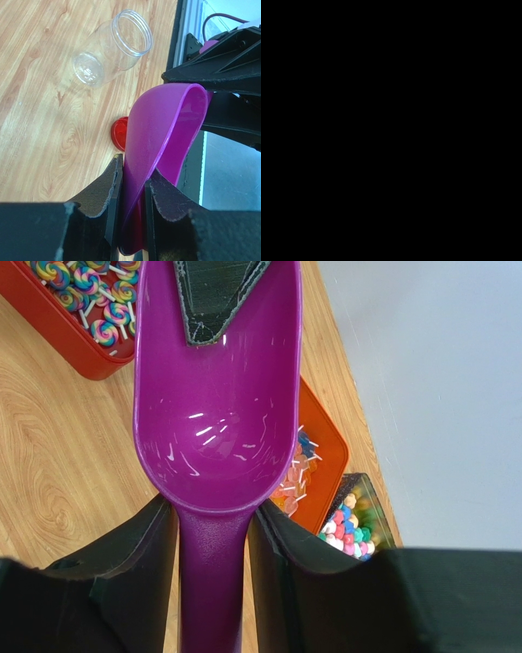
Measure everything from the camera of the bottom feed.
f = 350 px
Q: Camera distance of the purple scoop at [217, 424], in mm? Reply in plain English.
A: The z-distance from the camera to the purple scoop at [217, 424] is 129 millimetres.
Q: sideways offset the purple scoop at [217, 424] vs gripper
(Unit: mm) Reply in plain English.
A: The side offset from the fingertips to the purple scoop at [217, 424] works out to 3 millimetres to the right.
